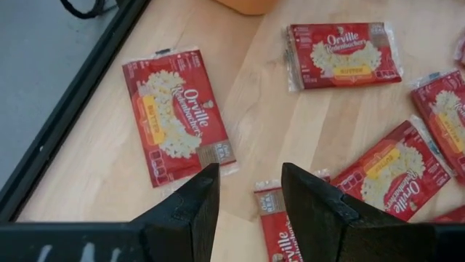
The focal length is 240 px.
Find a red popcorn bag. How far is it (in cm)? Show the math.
Position in the image: (401, 172)
Endpoints: (372, 147), (420, 206)
Size in pixels = √((420 − 372)² + (206 − 147)²) = 76 px
True size ≈ 10.2 cm
Distance = focal length × true size ÷ size in pixels = 240 × 10.2 ÷ 76 = 32.2 cm
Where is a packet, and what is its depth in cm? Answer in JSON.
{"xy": [341, 54], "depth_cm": 35.1}
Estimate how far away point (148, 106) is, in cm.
28.9
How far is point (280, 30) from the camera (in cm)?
35.8
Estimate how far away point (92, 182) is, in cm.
27.5
